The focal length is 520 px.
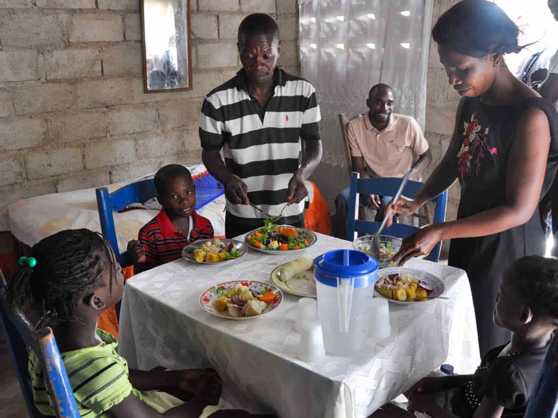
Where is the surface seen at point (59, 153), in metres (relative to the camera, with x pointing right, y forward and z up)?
(-1.54, 3.59, 0.39)

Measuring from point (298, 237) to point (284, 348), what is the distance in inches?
30.8

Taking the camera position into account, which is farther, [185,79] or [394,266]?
[185,79]

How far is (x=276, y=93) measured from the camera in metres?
2.28

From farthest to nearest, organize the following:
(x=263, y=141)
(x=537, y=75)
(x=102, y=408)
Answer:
1. (x=537, y=75)
2. (x=263, y=141)
3. (x=102, y=408)

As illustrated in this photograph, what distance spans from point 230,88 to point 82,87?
1.84 meters

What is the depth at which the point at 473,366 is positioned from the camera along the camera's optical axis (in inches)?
63.1

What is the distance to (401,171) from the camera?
3695 mm

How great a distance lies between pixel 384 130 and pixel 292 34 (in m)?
1.64

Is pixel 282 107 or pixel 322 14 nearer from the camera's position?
pixel 282 107

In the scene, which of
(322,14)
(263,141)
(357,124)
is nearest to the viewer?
(263,141)

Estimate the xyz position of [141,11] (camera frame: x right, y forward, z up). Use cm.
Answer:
(-100, 373, 144)

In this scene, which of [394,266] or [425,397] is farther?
[394,266]

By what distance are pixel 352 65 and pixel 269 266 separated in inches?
114

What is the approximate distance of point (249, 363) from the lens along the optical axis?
1301mm

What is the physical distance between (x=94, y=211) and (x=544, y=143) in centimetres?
256

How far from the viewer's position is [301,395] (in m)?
1.19

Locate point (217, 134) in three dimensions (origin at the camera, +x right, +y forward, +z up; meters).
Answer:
(-0.27, 2.25, 0.33)

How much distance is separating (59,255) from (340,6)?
12.0 feet

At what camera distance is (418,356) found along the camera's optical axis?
1.37 meters

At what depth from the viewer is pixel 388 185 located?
2.23m

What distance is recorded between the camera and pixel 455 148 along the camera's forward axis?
185 centimetres

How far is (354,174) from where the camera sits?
7.46 feet
